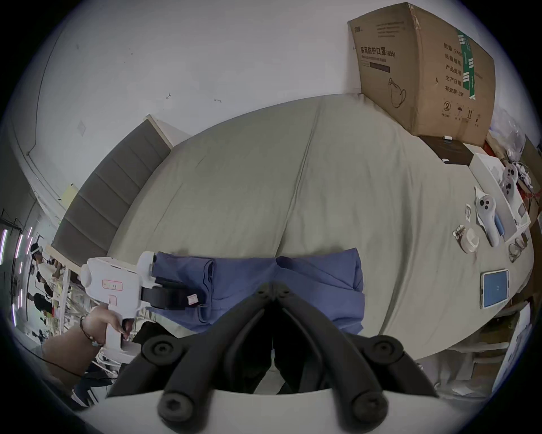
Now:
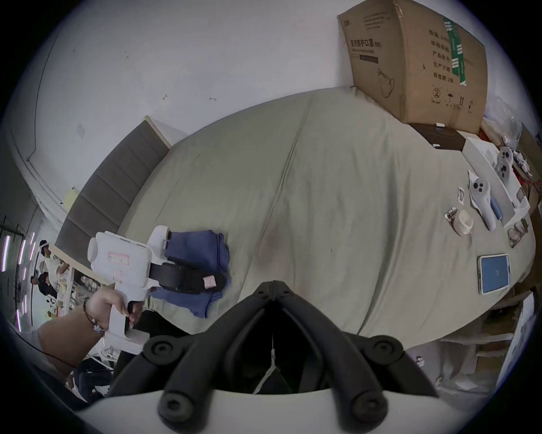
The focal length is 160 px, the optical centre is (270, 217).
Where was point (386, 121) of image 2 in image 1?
[397, 133]
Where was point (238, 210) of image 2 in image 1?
[249, 222]
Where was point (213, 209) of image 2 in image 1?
[220, 219]
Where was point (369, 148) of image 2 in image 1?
[382, 162]
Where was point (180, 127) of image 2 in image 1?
[182, 128]
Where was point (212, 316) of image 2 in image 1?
hidden
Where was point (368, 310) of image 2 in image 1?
[381, 327]
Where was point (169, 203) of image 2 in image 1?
[172, 208]
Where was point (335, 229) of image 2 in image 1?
[351, 246]
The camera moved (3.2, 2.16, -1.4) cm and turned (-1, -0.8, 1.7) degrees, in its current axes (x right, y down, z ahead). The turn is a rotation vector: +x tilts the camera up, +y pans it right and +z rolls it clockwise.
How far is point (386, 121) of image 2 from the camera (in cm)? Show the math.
Match in image 1: (397, 133)
Lens distortion: too large to triangulate
Estimated depth ≈ 39.5 cm
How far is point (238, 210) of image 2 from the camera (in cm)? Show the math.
Match in image 1: (249, 222)
Lens distortion: small
Without the rotation = (249, 222) rotated by (1, 0.8, -1.7) degrees = (251, 220)
Disparity in x = 251 - 238 = 13 px
Pixels from centre = 251 - 270 = -19 px
Depth = (focal length · move right - pixels from centre · move ahead) / disparity = (160 · 3.2 - (-19) · (-1.4)) / 13 = (512 - 26.6) / 13 = 485.4 / 13 = 37.3 cm
